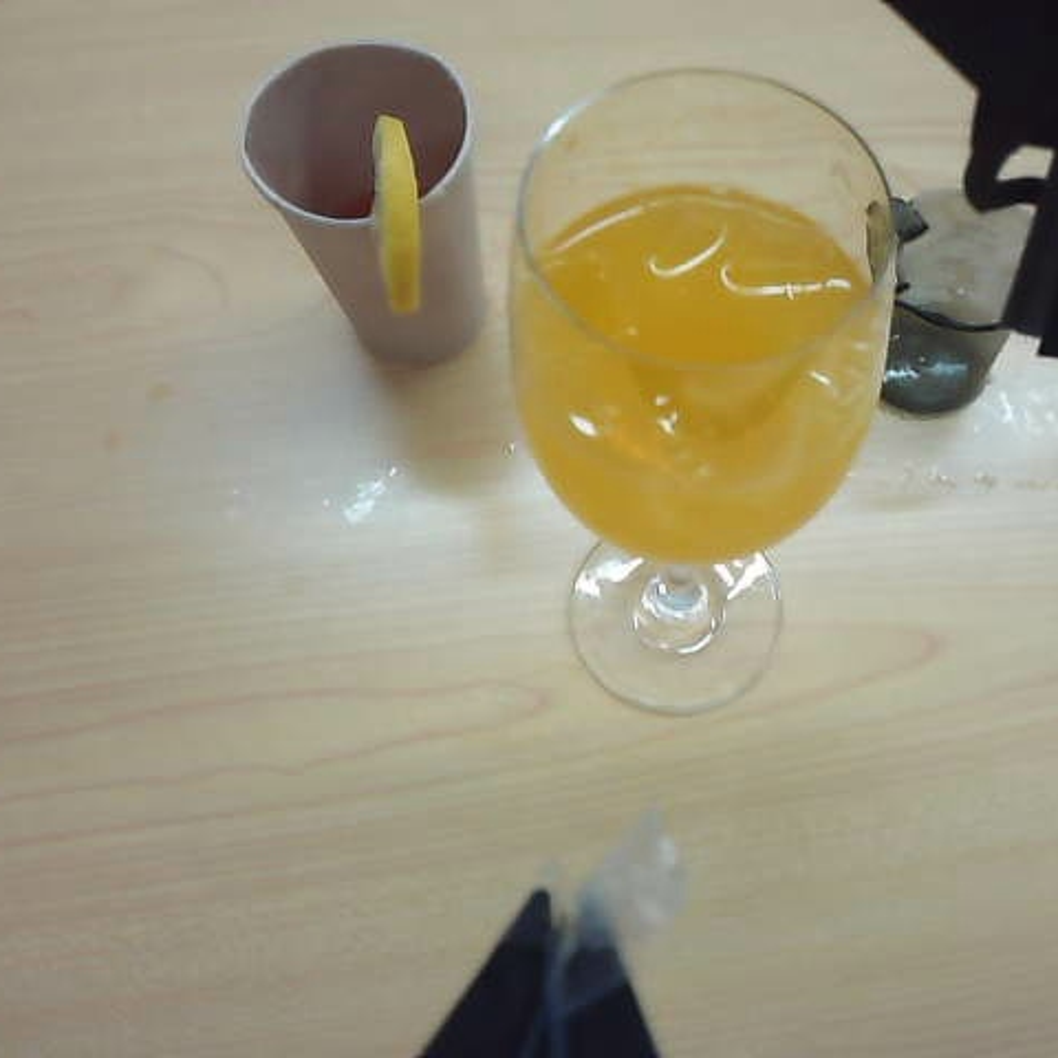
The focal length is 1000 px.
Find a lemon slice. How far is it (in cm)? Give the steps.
Position in the image: (397, 186)
Endpoints: (396, 120), (396, 311)
Size in the image = 311 - 120 = 191 px
Physical size ~ 5.2 cm
Distance = focal length * physical size / size in the image = 1000 * 5.2 / 191 = 27.2 cm
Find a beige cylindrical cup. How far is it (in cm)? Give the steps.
Position in the image: (314, 111)
Endpoints: (350, 45), (372, 351)
Size in the image = sqrt((372 - 350)**2 + (351 - 45)**2) = 307 px
Physical size ~ 10.3 cm
Distance = focal length * physical size / size in the image = 1000 * 10.3 / 307 = 33.6 cm
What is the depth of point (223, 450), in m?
0.37
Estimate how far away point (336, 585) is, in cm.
35.1
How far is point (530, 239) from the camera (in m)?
0.18
